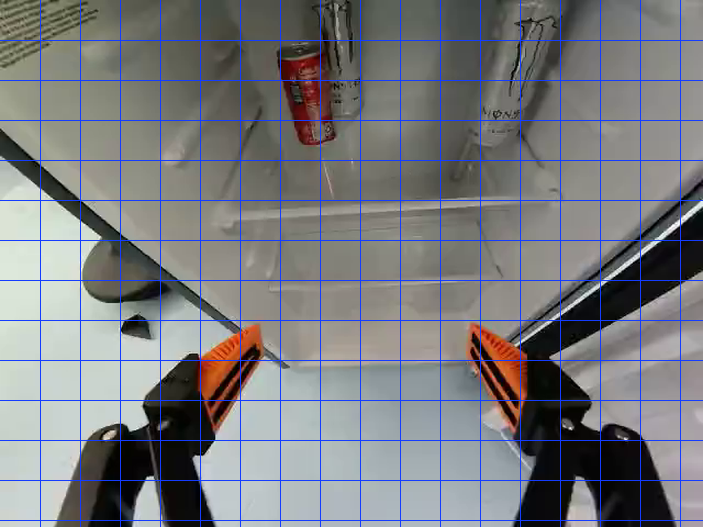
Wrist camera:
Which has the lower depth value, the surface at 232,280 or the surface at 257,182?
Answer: The surface at 232,280, I think.
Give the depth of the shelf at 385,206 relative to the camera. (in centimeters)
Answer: Roughly 29.7 cm from the viewpoint.
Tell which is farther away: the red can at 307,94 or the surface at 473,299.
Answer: The surface at 473,299 is more distant.
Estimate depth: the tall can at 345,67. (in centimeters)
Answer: Around 35.1 cm.
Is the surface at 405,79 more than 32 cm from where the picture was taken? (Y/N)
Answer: Y
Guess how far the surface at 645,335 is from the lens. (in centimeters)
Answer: 19.6 cm, roughly.
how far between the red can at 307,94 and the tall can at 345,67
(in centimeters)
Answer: Best guess: 8.7 cm.
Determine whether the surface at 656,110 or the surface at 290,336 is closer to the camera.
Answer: The surface at 656,110 is in front.
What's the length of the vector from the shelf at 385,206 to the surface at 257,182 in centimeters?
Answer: They're about 23.7 cm apart.
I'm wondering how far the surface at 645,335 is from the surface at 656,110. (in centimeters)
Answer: 16.7 cm
